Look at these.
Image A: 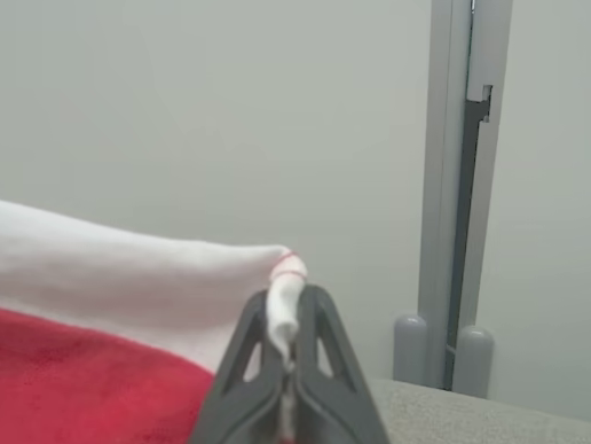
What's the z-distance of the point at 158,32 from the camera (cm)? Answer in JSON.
{"value_cm": 66.2}
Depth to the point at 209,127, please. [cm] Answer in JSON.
{"value_cm": 68.1}
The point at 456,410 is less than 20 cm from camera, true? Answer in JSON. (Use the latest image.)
{"value": false}
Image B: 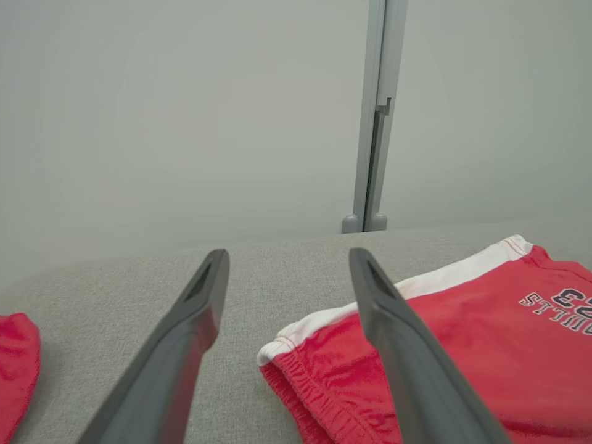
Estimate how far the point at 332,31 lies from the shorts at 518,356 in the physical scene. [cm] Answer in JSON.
{"value_cm": 58.6}
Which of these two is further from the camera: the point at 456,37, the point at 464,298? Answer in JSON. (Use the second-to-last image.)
{"value": "point at 464,298"}
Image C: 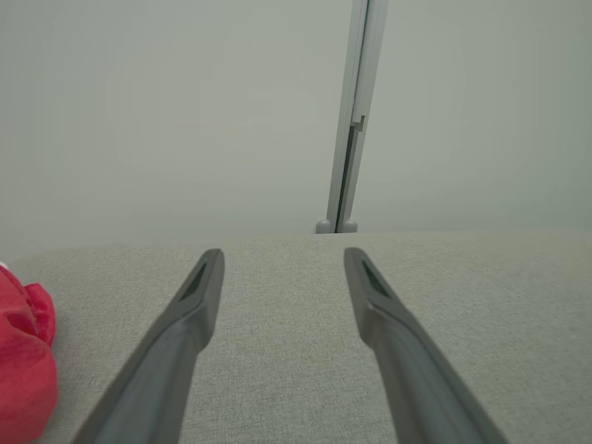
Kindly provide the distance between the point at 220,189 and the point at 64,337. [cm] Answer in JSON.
{"value_cm": 50.7}
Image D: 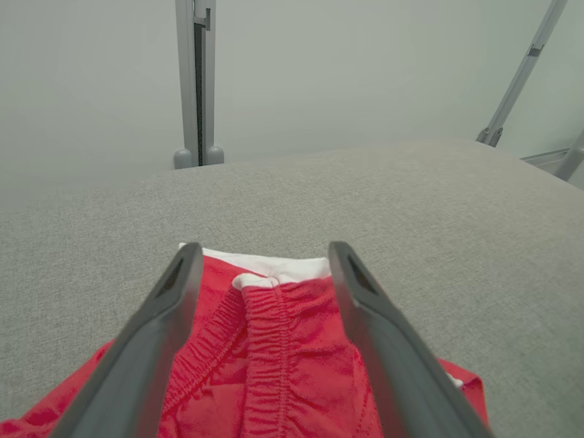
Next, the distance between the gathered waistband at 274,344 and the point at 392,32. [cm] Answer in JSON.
{"value_cm": 82.6}
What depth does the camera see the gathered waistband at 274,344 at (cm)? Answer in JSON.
{"value_cm": 13.4}
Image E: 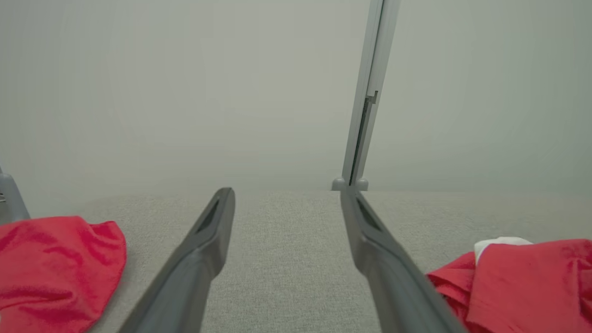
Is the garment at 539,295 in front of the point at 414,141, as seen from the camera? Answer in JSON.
{"value": true}
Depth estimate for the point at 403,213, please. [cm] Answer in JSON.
{"value_cm": 42.3}
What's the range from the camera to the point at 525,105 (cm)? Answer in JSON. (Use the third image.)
{"value_cm": 75.4}
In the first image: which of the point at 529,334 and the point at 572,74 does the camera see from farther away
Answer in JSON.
{"value": "point at 529,334"}
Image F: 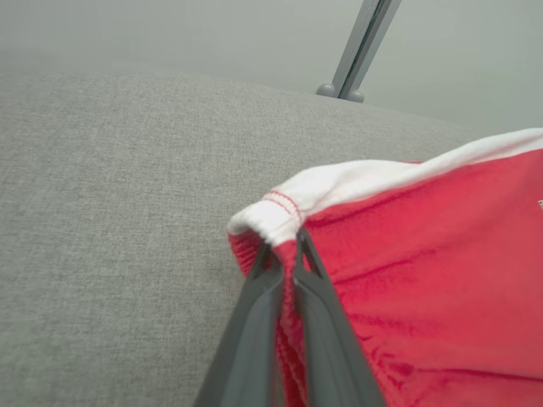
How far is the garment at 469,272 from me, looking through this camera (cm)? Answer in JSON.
{"value_cm": 14.8}
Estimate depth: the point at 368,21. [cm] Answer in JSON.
{"value_cm": 53.1}
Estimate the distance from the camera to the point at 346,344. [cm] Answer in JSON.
{"value_cm": 5.9}
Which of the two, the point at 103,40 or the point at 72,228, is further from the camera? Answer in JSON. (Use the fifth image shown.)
{"value": "point at 103,40"}
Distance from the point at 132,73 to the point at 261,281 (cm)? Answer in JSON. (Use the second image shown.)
{"value_cm": 48.8}
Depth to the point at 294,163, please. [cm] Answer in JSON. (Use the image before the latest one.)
{"value_cm": 79.5}
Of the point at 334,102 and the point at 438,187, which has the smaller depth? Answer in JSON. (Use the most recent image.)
{"value": "point at 438,187"}
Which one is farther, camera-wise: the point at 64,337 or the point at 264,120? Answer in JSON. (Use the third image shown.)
{"value": "point at 264,120"}
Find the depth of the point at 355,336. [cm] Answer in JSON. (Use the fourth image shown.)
{"value_cm": 8.3}
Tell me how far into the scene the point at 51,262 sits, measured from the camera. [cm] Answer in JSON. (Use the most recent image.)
{"value_cm": 12.7}
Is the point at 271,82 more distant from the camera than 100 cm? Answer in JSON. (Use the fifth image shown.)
{"value": false}
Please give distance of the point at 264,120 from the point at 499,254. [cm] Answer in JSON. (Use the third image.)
{"value_cm": 51.1}
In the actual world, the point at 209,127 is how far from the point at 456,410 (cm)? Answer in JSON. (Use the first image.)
{"value_cm": 45.4}
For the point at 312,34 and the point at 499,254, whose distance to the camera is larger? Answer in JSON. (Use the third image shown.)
{"value": "point at 312,34"}
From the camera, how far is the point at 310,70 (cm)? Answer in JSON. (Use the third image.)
{"value_cm": 64.8}
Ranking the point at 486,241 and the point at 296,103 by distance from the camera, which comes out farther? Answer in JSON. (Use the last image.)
{"value": "point at 296,103"}
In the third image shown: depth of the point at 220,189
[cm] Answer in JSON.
{"value_cm": 72.9}
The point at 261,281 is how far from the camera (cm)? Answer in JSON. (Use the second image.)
{"value_cm": 32.0}
